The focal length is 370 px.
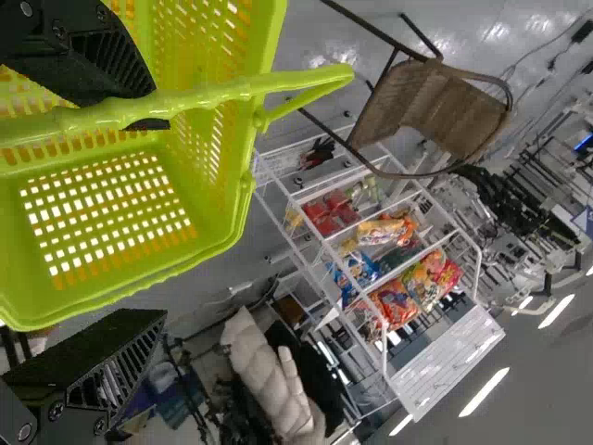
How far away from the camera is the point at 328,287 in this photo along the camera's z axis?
1790mm

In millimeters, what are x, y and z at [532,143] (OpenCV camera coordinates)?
(4118, -1320, 6280)

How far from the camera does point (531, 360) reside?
222.49 inches

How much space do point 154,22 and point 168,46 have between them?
29 millimetres

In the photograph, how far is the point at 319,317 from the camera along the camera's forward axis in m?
3.734

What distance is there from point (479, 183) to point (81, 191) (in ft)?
14.156

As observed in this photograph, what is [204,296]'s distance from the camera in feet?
10.097

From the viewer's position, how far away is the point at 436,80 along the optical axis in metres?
1.590

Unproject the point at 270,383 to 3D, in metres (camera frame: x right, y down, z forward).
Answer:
(-0.220, 1.409, 3.107)

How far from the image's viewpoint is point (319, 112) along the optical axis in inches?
79.29

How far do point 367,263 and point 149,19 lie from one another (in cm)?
155.4

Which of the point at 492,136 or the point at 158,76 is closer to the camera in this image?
the point at 158,76

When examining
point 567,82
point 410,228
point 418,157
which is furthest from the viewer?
point 567,82

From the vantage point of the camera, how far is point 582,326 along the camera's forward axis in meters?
5.442

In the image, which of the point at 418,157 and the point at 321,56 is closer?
the point at 321,56

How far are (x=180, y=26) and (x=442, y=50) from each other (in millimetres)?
2327

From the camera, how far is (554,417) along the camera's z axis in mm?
3995

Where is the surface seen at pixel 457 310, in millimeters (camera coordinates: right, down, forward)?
(2872, 1622, 6445)

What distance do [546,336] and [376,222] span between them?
240.39 inches

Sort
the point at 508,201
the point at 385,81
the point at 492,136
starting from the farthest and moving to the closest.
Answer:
the point at 508,201, the point at 492,136, the point at 385,81

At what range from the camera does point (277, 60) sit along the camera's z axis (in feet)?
5.115

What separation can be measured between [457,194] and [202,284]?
10.756 feet
